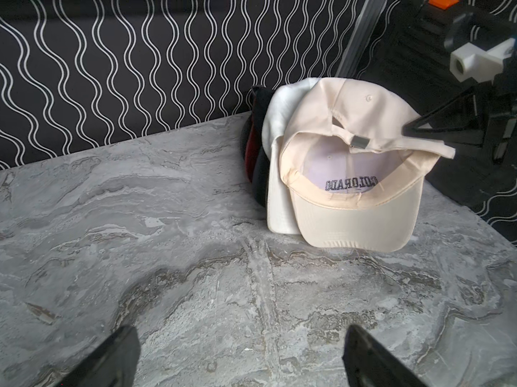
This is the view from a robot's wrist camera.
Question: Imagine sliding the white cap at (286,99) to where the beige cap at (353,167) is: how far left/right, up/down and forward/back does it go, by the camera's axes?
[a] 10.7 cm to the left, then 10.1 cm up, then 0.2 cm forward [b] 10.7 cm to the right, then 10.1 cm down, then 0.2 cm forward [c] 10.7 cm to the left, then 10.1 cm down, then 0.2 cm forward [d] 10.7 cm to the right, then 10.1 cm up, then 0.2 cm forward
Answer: b

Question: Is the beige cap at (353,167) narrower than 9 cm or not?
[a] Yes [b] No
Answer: b

